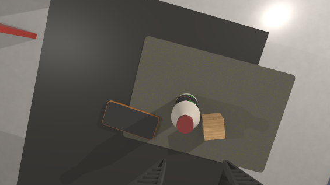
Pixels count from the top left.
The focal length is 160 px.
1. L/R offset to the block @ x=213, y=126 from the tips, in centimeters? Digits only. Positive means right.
6.1
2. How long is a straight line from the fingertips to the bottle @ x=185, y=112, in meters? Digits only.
0.170
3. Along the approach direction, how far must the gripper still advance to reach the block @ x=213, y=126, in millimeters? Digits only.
259
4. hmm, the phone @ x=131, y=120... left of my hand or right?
left
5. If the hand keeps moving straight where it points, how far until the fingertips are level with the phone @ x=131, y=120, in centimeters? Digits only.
30.6
